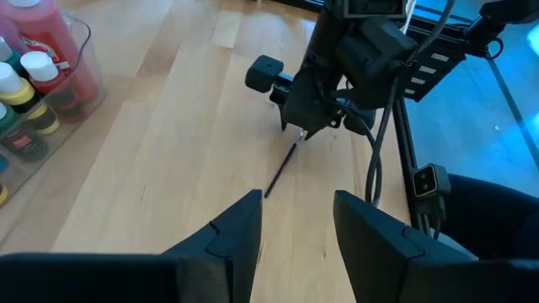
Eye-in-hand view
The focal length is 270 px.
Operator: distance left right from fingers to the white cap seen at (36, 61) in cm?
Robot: left: 27.5
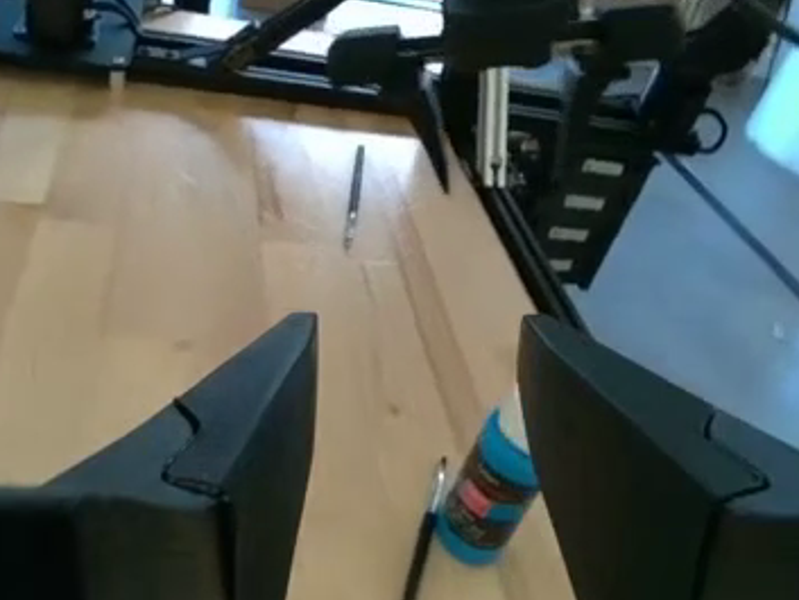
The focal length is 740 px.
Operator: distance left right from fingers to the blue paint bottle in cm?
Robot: right: 5.1
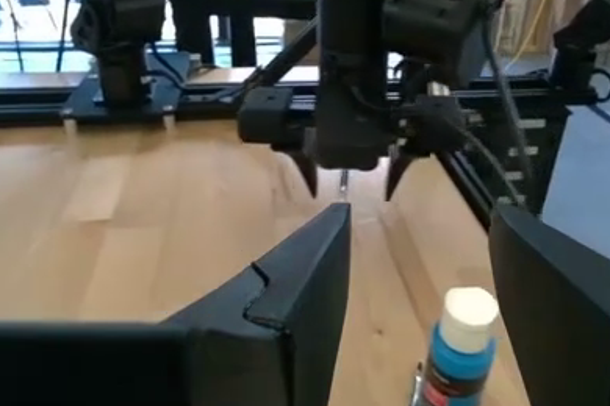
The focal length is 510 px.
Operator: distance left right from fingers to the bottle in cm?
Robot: right: 3.5
